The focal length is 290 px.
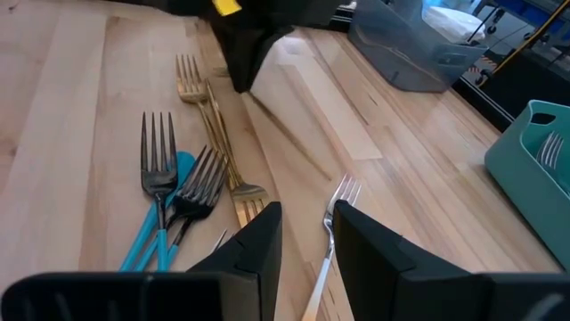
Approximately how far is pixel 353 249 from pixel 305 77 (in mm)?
333

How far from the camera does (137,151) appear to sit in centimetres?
23.3

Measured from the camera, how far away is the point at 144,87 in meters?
0.287

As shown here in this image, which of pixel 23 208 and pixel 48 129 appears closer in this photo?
pixel 23 208

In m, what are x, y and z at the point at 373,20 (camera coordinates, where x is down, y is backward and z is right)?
(-0.225, -0.456, 0.143)

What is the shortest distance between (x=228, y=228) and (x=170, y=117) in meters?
0.125

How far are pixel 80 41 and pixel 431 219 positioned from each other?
0.404 m

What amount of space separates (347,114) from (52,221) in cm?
29.7

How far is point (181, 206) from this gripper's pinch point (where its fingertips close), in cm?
12.8

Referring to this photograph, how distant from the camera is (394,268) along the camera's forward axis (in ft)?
0.202

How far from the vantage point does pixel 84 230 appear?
7.10 inches

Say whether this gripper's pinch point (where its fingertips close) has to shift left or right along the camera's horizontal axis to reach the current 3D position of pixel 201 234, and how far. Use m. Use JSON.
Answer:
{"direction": "left", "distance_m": 0.067}

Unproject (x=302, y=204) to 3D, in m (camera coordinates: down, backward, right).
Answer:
(0.035, -0.241, 0.016)

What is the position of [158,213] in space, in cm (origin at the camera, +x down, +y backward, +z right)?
(3.5, -19.5, -8.4)

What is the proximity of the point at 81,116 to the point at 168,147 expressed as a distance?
0.078m

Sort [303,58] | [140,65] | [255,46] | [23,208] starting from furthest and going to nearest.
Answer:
1. [303,58]
2. [140,65]
3. [255,46]
4. [23,208]

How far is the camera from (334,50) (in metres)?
0.470

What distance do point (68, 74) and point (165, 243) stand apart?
206 mm

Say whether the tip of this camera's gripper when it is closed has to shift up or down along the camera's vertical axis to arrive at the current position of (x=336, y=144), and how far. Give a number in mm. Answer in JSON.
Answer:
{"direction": "up", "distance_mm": 37}

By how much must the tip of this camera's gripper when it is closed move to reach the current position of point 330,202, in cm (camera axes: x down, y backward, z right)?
(1.7, -14.1, 3.0)

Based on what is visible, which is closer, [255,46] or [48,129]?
[48,129]

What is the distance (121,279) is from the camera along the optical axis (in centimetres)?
3.5

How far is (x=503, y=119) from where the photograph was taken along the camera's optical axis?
0.429 m

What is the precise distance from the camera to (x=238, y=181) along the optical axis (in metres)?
0.237

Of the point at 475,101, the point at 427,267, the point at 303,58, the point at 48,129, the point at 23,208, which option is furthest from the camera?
the point at 475,101

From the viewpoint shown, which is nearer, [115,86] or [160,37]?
[115,86]

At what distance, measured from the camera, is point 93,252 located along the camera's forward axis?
6.83 inches
